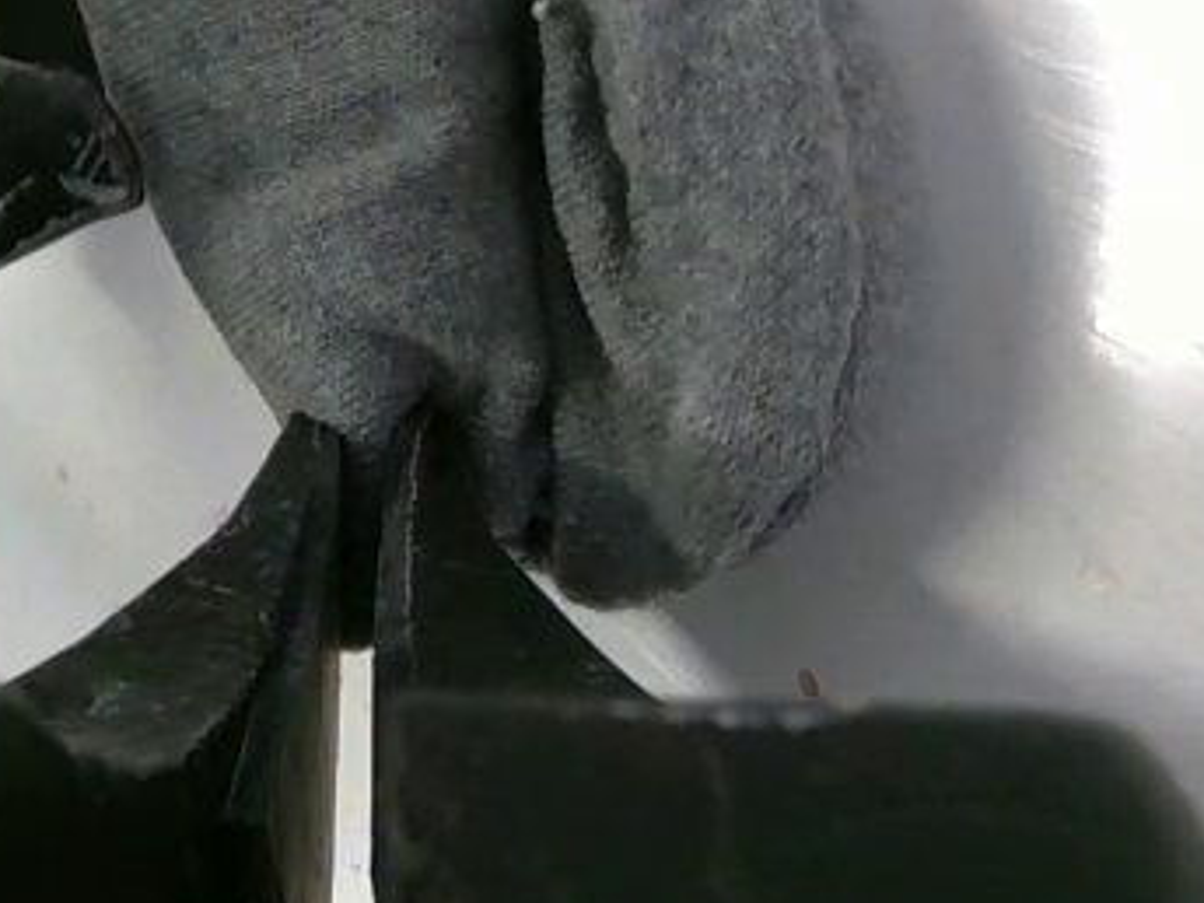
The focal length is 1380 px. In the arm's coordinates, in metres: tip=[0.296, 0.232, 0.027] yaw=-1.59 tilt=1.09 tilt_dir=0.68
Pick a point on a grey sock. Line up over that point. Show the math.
Grey sock: at (463, 47)
Where the gripper would land: (508, 415)
Offset right in the picture ≈ 0.018 m (as if seen from straight overhead; perspective puts the point's pixel left of the landing spot)
Offset up in the picture ≈ 0.041 m
Picture right, in the arm's axes = (cos(yaw), sin(yaw)) = (cos(-1.59), sin(-1.59)) = (-0.019, -1.000)
Picture up, in the arm's axes = (-sin(yaw), cos(yaw)) = (1.000, -0.019)
Move = offset right × picture right + offset up × picture up = 0.018 × (-0.019, -1.000) + 0.041 × (1.000, -0.019) = (0.041, -0.019) m
Target = tip + move = (0.296, 0.232) + (0.041, -0.019) = (0.337, 0.213) m
Length of the move = √(0.041² + (-0.019)²) = 0.045 m
Already lined up (within 0.02 m)? 0.045 ≥ 0.02, so no
